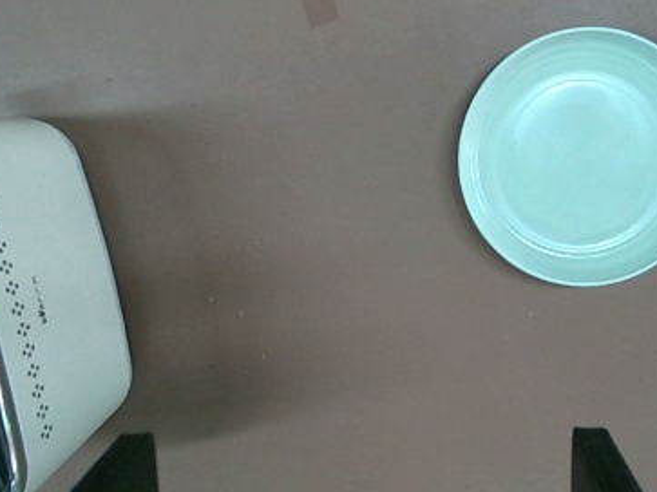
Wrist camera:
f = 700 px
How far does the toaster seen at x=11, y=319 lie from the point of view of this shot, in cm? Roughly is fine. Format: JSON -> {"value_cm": 44}
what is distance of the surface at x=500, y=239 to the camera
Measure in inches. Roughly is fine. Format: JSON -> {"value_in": 21}
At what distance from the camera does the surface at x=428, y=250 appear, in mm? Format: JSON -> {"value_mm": 563}
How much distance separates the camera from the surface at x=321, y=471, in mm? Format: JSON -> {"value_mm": 610}
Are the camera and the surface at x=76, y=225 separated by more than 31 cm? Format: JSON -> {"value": true}
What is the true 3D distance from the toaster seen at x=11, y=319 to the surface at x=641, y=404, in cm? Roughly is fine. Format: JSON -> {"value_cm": 47}
